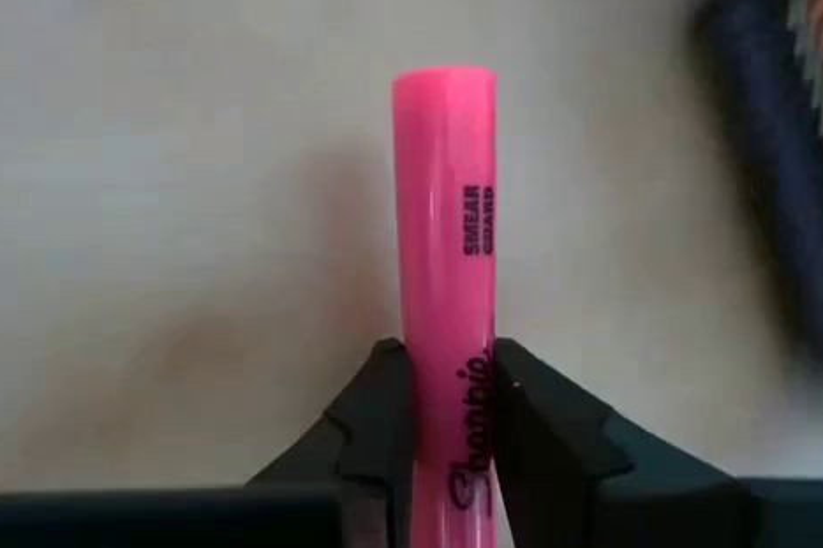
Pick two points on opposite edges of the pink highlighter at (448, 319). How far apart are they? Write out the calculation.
Physical size ~ 1.4 cm
Endpoints: (403, 320), (493, 319)
Size in the image = sqrt((493 - 403)**2 + (320 - 319)**2) = 90 px
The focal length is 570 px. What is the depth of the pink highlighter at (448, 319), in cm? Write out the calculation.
Distance from the camera = focal length * physical size / size in the image = 570 * 1.4 / 90 = 8.9 cm
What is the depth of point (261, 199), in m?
0.107
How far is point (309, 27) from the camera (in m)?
0.112
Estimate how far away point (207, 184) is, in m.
0.103
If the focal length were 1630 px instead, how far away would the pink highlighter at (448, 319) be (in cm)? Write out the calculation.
Distance from the camera = focal length * physical size / size in the image = 1630 * 1.4 / 90 = 25.4 cm
